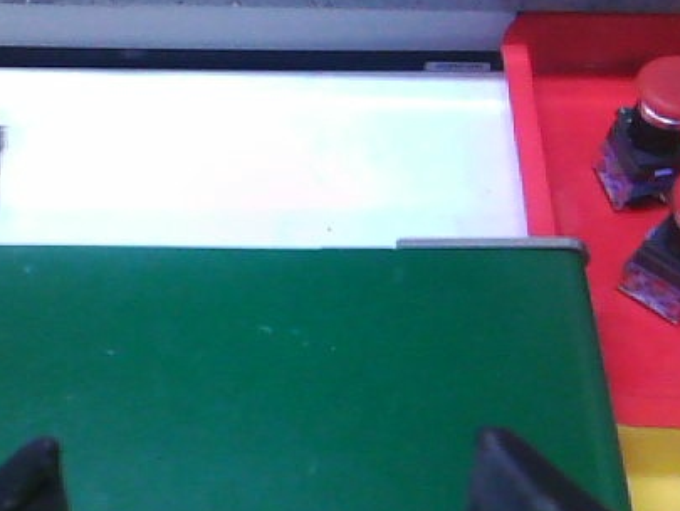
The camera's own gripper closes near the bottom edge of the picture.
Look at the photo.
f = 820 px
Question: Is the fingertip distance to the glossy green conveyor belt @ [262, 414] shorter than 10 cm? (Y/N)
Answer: N

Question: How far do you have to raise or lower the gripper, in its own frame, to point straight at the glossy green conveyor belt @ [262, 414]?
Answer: down by 8.9 cm

